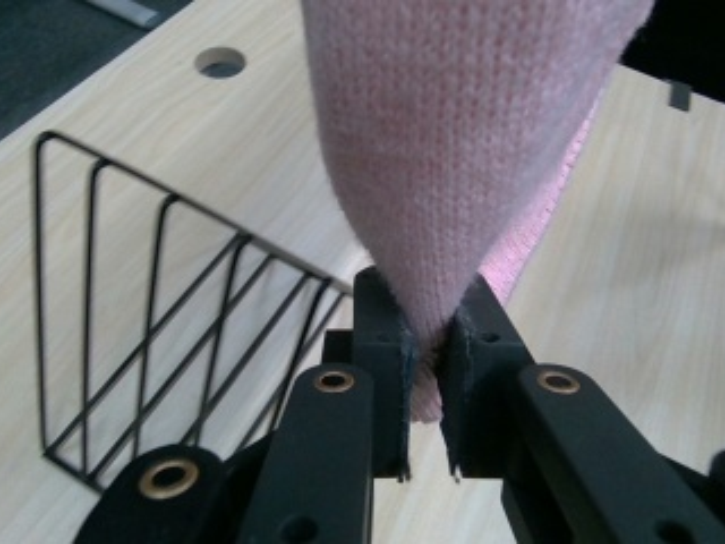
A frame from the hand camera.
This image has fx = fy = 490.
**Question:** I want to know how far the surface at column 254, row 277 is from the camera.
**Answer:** 36.3 cm

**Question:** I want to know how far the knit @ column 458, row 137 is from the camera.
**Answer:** 6.6 cm

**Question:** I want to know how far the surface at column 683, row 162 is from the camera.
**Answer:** 47.4 cm

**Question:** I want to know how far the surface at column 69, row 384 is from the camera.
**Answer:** 31.5 cm

